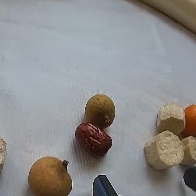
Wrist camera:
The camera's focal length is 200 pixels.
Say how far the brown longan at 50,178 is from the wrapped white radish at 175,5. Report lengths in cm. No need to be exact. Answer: 35
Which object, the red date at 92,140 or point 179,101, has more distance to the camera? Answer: point 179,101
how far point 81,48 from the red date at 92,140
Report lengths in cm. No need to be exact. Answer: 11
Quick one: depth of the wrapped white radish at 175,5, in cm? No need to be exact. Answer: 31
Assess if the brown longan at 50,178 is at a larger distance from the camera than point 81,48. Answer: No.
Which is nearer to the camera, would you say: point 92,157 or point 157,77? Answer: point 92,157
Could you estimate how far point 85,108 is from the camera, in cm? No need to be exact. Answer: 15
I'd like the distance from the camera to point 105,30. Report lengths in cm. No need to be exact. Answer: 23
